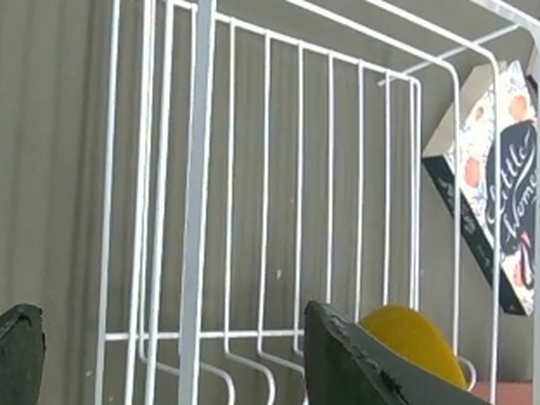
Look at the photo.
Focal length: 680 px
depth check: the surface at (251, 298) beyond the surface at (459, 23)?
No.
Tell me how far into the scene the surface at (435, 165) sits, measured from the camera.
586 mm.
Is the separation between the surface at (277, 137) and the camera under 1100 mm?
Yes.
